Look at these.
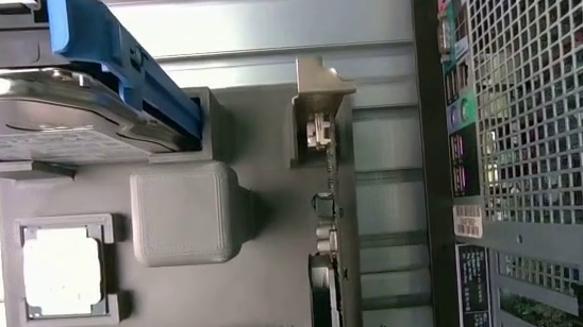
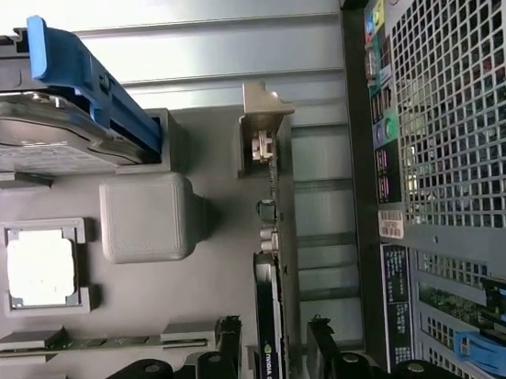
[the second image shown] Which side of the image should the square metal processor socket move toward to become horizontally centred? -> right
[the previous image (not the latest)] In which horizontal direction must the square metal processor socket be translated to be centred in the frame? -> right
